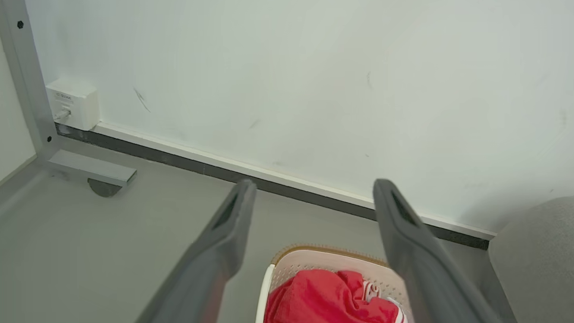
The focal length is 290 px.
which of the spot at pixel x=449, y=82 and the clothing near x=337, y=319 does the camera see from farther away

The spot at pixel x=449, y=82 is further away.

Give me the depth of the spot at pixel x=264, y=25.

It's about 556 mm away.

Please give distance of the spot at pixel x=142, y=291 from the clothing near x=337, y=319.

approx 350 mm

